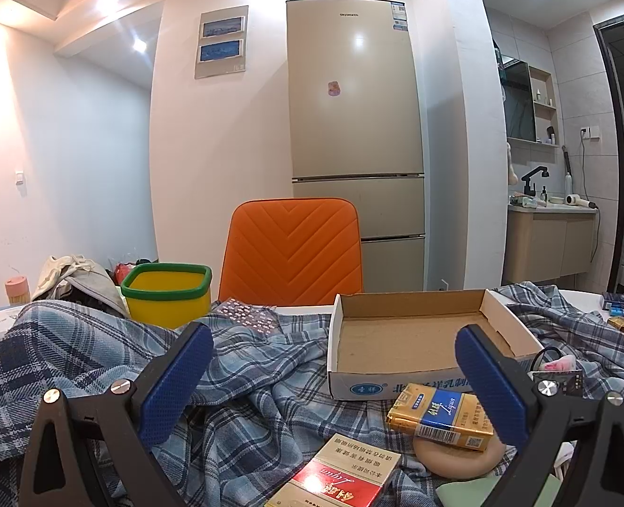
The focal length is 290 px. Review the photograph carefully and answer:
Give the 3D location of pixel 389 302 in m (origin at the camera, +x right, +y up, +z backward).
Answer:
(0.115, -0.074, -0.420)

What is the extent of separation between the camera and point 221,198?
1.57 meters

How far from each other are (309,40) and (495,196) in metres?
1.07

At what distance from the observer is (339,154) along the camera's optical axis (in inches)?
40.73

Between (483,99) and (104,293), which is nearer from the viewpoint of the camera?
(104,293)

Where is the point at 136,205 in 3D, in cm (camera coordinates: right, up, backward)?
(-209.4, 54.4, -295.1)

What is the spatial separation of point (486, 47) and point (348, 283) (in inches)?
53.13

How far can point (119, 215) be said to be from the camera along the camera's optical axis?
2.73 m

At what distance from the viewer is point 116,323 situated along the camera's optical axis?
0.18 meters

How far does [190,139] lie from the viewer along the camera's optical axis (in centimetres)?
149.0

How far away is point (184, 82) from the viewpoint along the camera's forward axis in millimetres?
1403

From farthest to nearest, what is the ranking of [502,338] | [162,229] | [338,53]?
[162,229] → [338,53] → [502,338]

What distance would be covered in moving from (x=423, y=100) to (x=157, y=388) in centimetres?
180.1

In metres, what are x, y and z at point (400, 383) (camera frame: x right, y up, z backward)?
(0.083, -0.126, -0.250)

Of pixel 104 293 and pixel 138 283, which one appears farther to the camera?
pixel 138 283

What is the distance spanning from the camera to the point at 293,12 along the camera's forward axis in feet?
2.90

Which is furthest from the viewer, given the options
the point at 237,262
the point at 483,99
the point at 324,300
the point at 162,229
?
the point at 162,229

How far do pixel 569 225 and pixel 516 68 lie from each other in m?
1.11

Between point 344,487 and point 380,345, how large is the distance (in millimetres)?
229

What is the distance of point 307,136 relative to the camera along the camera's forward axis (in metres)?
1.02

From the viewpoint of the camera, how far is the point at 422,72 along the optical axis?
1.39 meters

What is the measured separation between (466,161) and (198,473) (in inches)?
53.87

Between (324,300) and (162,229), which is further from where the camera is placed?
(162,229)
